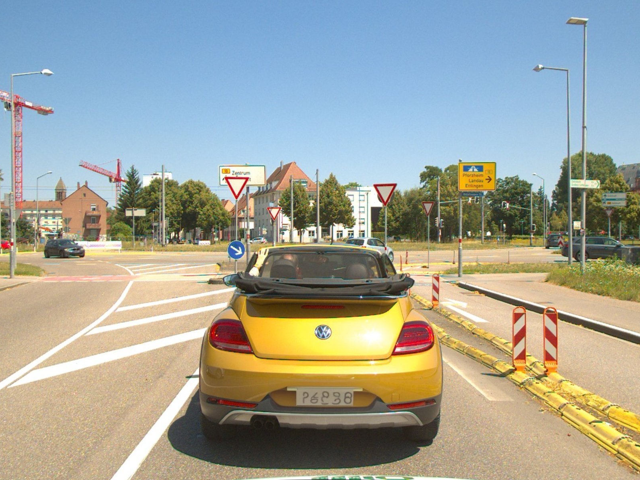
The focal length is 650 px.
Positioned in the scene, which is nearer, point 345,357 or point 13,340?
point 345,357

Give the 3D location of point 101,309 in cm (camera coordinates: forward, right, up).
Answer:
(1468, -494, -148)

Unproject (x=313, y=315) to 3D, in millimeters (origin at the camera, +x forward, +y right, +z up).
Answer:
(4467, -46, -495)

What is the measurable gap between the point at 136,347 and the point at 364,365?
18.7 feet

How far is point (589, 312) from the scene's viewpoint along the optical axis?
12.6 metres

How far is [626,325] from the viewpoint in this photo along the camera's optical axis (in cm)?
1081

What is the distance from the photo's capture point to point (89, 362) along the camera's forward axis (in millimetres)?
8082

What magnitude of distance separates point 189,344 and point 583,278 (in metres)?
12.9

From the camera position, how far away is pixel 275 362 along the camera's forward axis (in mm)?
4258

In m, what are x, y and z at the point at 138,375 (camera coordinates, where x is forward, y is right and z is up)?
(7.29, -2.04, -1.44)

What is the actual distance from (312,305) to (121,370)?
387 cm

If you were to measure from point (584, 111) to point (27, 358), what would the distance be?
18.2 m

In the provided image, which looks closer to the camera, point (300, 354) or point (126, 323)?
point (300, 354)

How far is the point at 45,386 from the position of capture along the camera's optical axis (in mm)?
6786

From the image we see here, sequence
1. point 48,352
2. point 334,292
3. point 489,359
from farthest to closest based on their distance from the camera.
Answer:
point 48,352, point 489,359, point 334,292

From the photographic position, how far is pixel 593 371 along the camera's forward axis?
757cm

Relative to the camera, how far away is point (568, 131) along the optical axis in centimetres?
3271

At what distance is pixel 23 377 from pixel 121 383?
1.26m

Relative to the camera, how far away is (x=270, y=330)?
435 cm

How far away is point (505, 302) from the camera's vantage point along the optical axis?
16043 millimetres

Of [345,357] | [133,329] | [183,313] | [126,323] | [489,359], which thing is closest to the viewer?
[345,357]

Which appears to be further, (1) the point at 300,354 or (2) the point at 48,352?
(2) the point at 48,352

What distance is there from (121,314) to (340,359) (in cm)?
1008
